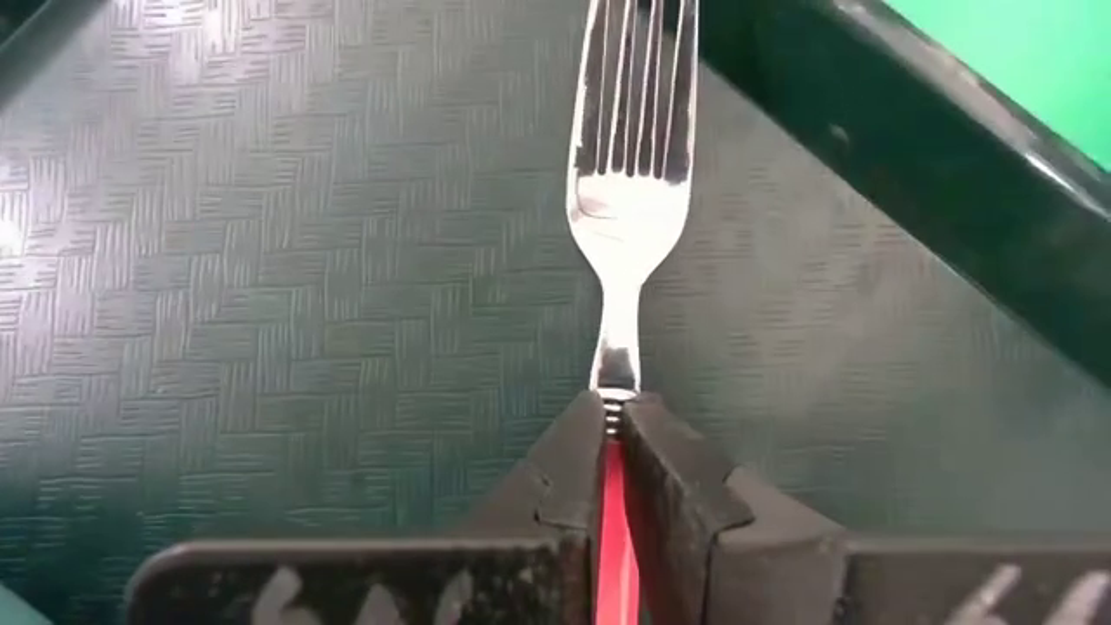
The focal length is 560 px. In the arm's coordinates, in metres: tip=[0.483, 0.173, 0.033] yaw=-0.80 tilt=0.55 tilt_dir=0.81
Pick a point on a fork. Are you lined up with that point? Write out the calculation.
Fork: at (631, 131)
Going straight down, the gripper lands at: (607, 418)
Error right in the image ≈ 0.005 m
Error up in the image ≈ 0.062 m
Image right, in the arm's axes = (cos(yaw), sin(yaw)) = (cos(-0.80), sin(-0.80)) = (0.697, -0.717)
Image up, in the arm's axes = (-sin(yaw), cos(yaw)) = (0.717, 0.697)
Move = error right * image right + error up * image up = 0.005 * (0.697, -0.717) + 0.062 * (0.717, 0.697) = (0.048, 0.040) m
Target = tip + move = (0.483, 0.173) + (0.048, 0.040) = (0.531, 0.213) m
Length of the move = sqrt(0.048^2 + 0.040^2) = 0.062 m
Lined up (within 0.02 m)? 0.062 >= 0.02, so no
